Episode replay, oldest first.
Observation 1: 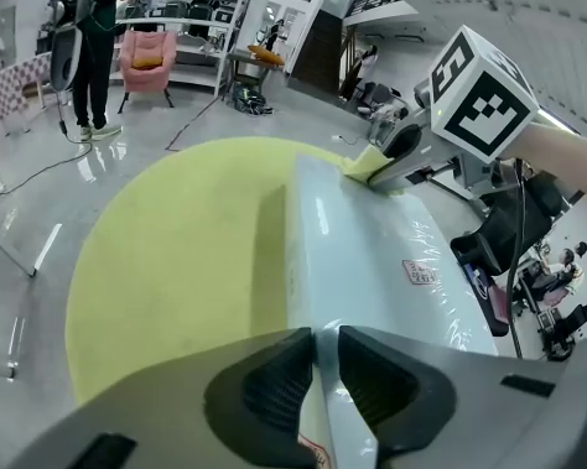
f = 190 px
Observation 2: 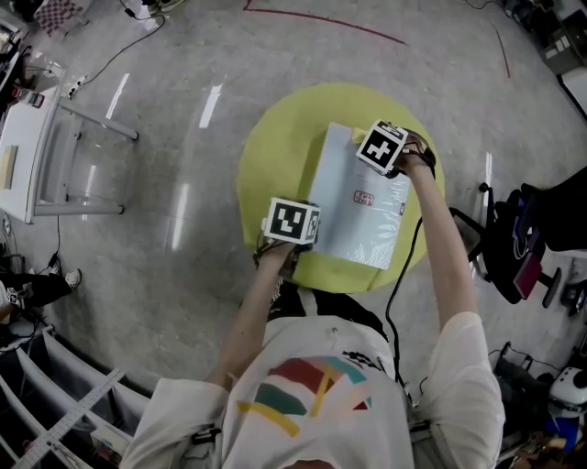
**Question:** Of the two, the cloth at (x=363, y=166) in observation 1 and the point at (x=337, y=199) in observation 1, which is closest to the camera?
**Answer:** The point at (x=337, y=199) in observation 1.

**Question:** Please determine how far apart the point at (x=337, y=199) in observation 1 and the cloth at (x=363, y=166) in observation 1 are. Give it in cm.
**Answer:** 8.3 cm.

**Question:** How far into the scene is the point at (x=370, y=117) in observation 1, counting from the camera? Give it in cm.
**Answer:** 323.6 cm.

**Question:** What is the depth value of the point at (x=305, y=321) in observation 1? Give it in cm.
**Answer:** 11.7 cm.

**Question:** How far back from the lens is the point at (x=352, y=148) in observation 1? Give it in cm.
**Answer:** 257.8 cm.

